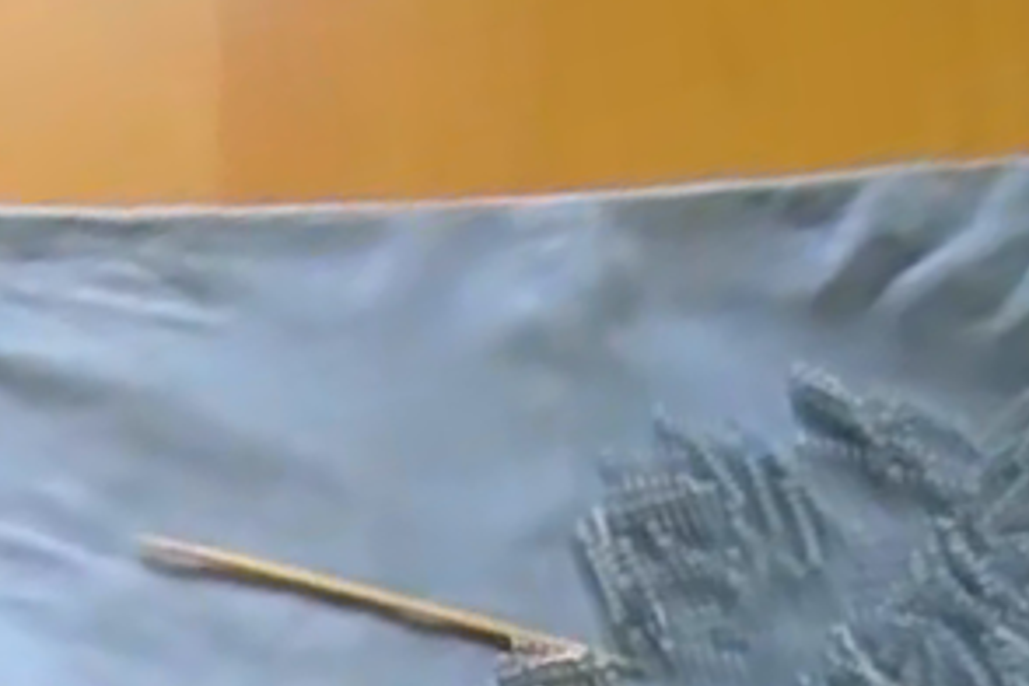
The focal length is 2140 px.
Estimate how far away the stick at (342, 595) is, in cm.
25.3
